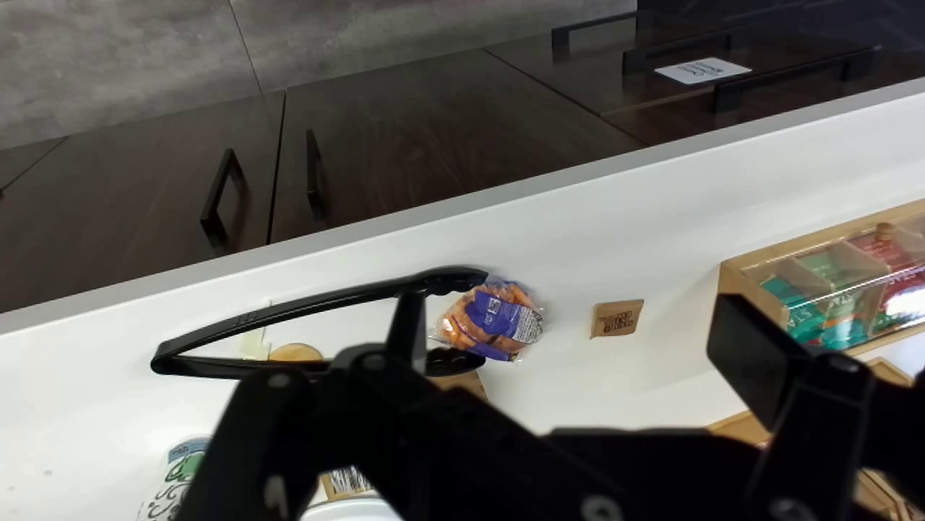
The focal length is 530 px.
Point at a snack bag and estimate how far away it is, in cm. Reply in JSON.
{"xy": [489, 324], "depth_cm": 51.0}
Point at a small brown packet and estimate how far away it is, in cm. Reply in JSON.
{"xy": [615, 323], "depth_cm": 59.9}
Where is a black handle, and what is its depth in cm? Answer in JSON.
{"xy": [855, 60], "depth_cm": 66.9}
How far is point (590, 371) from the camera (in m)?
0.631
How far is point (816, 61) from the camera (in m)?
0.671
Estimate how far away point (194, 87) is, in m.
1.238
